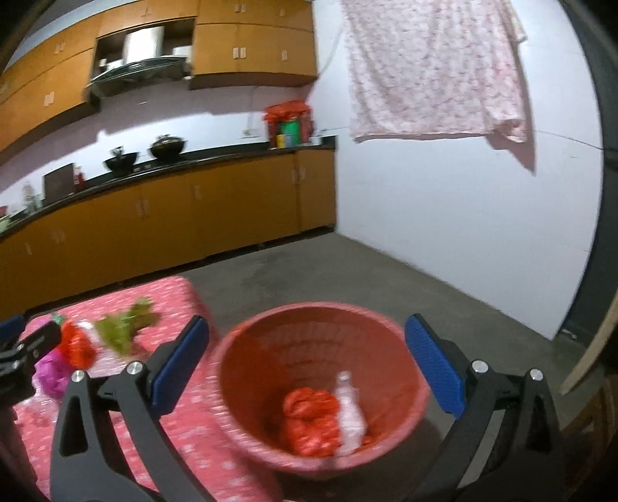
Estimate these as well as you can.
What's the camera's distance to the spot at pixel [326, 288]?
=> 1.325 m.
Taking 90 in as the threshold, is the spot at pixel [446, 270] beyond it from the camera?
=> No.
